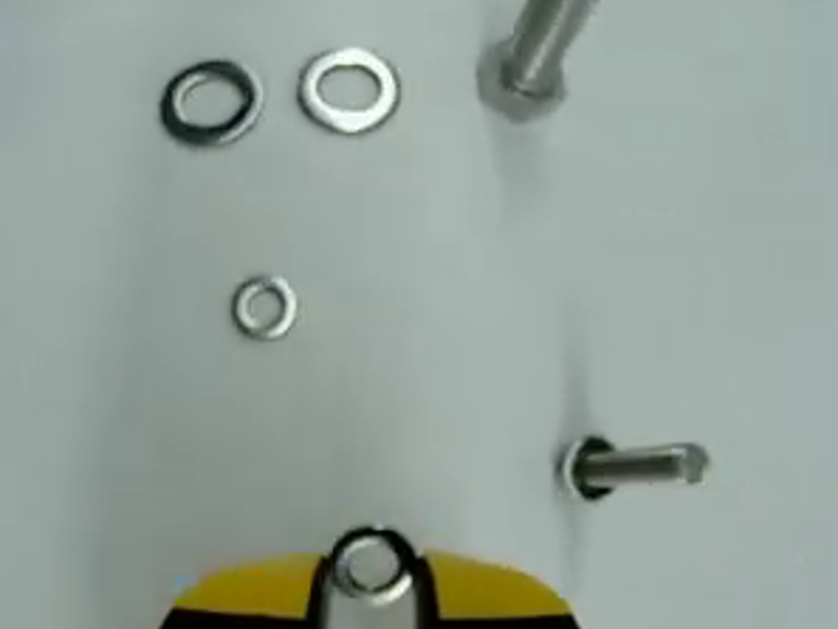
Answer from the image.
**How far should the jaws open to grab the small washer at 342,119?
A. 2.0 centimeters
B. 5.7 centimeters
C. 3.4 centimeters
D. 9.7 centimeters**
C. 3.4 centimeters

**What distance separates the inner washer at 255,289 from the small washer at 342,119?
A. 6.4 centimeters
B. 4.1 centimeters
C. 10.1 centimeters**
A. 6.4 centimeters

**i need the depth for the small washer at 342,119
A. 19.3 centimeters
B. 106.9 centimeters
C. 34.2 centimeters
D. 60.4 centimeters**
A. 19.3 centimeters

